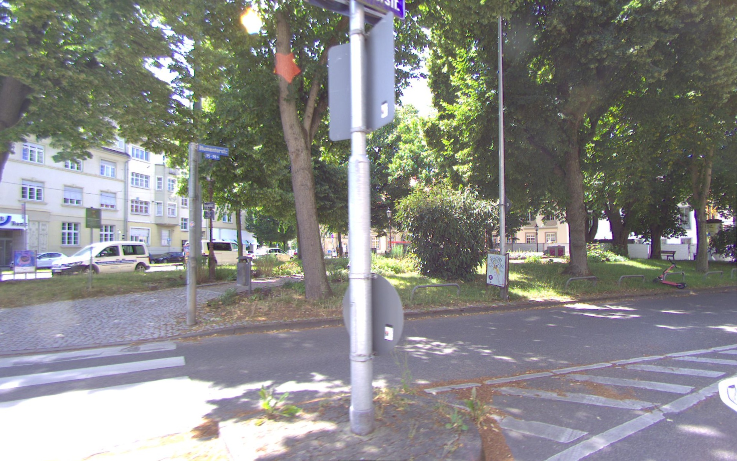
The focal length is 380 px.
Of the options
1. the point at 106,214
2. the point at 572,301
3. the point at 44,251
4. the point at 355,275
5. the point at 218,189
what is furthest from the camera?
the point at 106,214

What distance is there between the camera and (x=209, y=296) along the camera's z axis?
857 centimetres

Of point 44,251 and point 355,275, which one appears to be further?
point 44,251

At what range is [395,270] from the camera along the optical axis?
43.5 feet

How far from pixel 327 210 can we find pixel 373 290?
17801mm

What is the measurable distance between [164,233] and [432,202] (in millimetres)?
46755

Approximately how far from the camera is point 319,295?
29.4ft

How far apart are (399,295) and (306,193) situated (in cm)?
339

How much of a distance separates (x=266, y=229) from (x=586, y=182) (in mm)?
46807

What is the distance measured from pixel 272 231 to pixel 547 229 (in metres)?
40.5

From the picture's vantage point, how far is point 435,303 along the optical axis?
30.7ft

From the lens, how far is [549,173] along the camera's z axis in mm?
15344

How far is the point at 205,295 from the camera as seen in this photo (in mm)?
8716

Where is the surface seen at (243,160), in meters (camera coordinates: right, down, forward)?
(-6.33, -3.47, 18.72)

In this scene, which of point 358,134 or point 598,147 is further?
point 598,147

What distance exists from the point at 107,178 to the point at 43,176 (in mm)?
6403

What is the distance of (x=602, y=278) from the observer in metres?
14.2

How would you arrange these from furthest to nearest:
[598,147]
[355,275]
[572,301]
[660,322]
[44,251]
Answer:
[44,251], [598,147], [572,301], [660,322], [355,275]

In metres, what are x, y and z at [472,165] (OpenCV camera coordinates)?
(3.96, -2.56, 14.83)

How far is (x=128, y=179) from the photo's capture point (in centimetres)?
4414

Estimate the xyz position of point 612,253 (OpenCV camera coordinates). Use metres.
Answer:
(14.21, 1.13, 22.29)

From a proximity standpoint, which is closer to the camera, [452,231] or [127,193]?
[452,231]

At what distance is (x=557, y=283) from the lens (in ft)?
42.3
